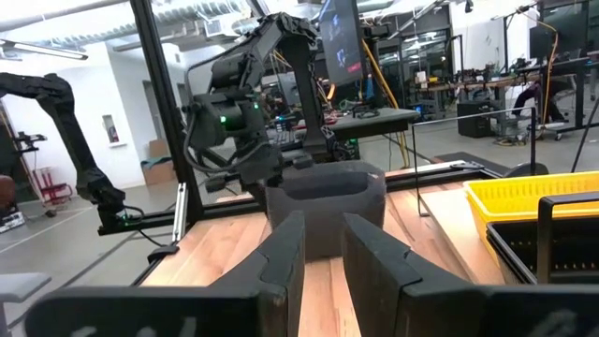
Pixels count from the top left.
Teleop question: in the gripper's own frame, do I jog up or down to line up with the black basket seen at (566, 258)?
down
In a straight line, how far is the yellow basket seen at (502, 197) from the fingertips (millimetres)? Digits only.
384
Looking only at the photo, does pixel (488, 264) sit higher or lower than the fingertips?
lower
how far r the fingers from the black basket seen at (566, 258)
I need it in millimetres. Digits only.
305
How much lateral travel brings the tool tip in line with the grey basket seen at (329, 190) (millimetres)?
42 right
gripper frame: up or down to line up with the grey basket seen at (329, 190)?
down
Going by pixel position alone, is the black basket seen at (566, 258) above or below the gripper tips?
below
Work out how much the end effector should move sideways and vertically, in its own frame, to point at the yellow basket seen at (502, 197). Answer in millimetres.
256 right and 117 down
